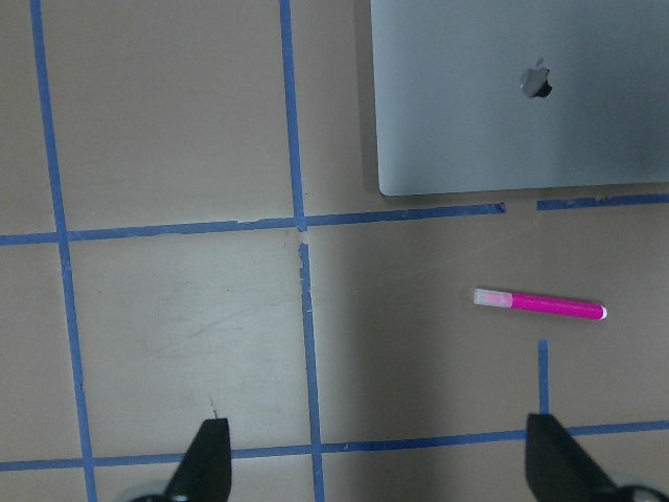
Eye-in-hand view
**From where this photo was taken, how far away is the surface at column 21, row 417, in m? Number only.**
0.507

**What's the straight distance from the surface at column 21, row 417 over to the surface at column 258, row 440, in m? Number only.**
0.251

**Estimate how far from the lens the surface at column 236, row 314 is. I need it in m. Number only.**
0.496

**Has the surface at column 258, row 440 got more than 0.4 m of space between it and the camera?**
yes

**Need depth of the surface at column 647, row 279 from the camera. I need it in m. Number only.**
0.494

